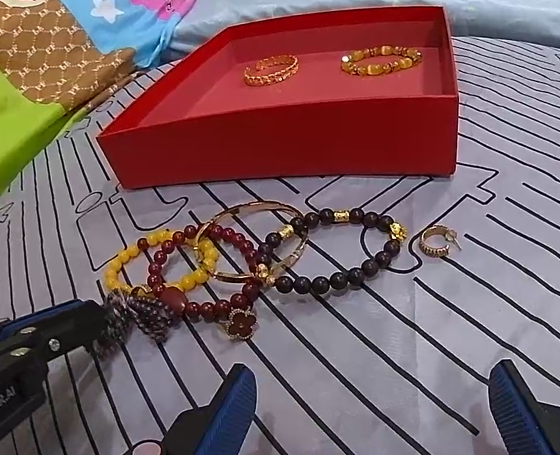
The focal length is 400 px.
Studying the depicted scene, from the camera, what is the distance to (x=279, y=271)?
0.199 m

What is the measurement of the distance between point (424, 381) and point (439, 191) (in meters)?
0.113

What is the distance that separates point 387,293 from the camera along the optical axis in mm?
172

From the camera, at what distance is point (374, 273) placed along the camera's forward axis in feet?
0.583

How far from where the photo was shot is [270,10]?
523mm

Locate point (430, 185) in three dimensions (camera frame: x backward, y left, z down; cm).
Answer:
(-21.6, -8.4, -2.5)

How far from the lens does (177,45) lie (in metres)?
0.596

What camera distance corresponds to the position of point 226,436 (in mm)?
92

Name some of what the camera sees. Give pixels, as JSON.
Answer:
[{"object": "small gold hoop earring", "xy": [437, 242]}]

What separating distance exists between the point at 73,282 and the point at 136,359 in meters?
0.092

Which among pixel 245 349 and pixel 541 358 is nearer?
pixel 541 358

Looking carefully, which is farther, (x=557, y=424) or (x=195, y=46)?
(x=195, y=46)

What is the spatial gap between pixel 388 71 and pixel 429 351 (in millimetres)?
274

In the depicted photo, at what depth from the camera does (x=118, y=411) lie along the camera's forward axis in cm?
16.5

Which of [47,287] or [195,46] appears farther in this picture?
[195,46]

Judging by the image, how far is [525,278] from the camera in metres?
0.155

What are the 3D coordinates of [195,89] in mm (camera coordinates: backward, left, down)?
(-383, 88, -137)

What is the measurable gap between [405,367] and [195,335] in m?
0.099
